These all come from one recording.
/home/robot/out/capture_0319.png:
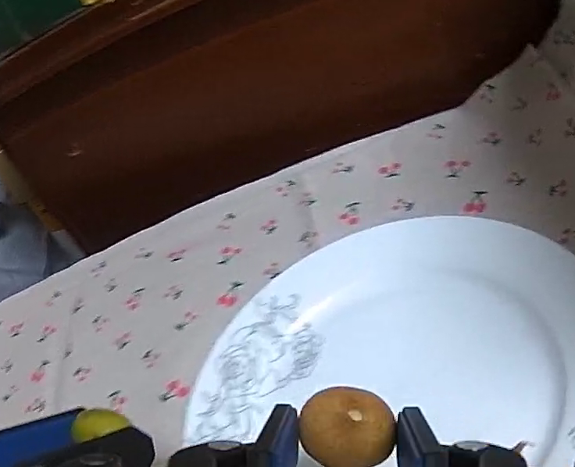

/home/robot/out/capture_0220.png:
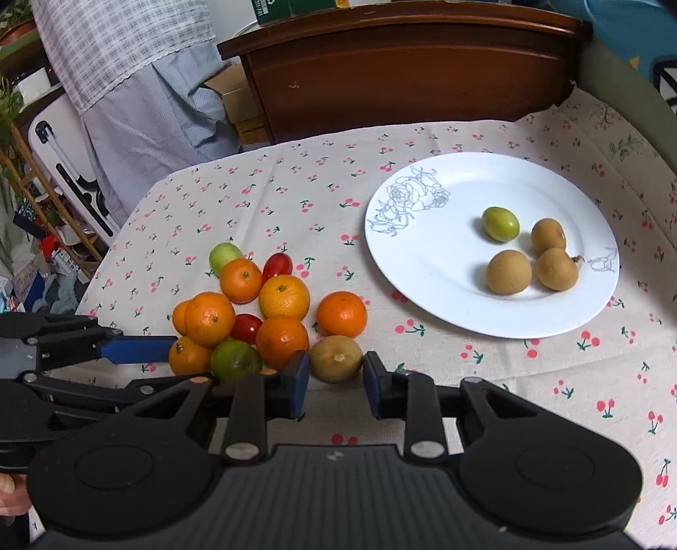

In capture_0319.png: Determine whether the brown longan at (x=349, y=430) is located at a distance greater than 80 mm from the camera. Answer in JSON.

{"result": true}

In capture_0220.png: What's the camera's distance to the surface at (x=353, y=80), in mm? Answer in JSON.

{"result_mm": 352}

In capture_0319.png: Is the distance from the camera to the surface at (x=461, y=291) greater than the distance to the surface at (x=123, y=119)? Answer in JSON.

{"result": false}

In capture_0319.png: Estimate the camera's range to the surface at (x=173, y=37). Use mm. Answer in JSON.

{"result_mm": 379}

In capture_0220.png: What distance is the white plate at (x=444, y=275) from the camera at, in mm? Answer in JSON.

{"result_mm": 200}

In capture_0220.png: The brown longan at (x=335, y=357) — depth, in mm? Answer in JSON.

{"result_mm": 140}

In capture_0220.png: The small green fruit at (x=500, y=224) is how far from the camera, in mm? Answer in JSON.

{"result_mm": 198}

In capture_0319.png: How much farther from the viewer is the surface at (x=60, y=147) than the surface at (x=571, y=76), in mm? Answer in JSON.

{"result_mm": 156}

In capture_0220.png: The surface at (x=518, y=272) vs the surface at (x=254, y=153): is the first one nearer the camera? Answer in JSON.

{"result": true}

